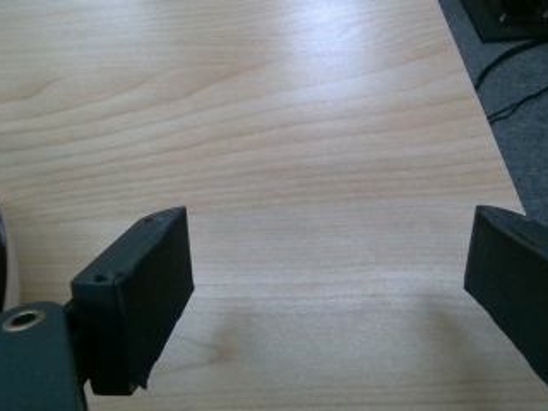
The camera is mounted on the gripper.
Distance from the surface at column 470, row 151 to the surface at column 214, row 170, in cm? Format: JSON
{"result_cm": 10.1}
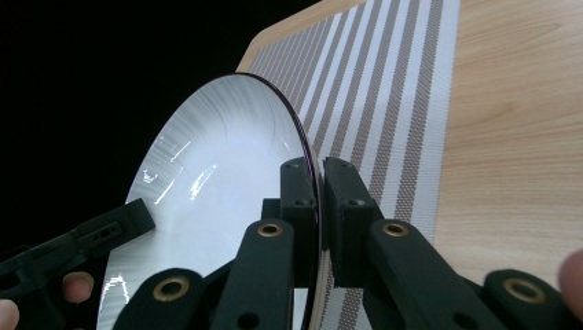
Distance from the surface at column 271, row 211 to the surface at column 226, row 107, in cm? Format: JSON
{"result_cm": 11.1}
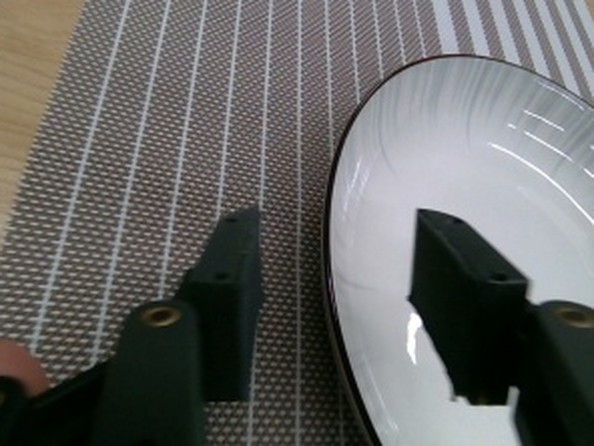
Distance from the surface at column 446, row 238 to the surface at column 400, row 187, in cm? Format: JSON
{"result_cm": 7.3}
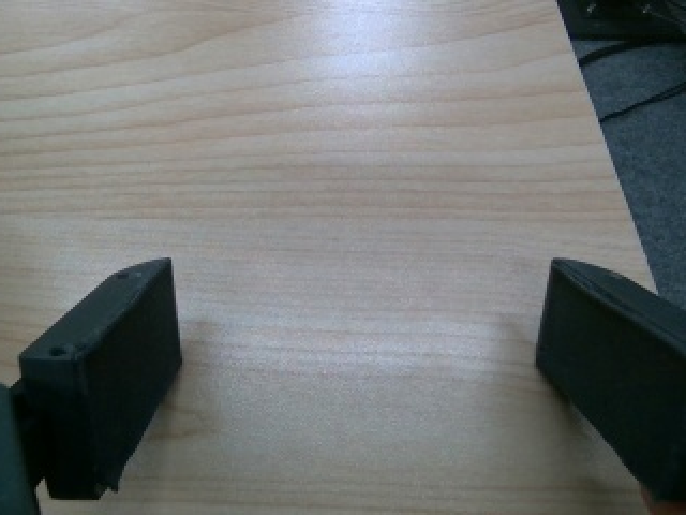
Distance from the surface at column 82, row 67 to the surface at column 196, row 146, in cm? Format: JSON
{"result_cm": 5.3}
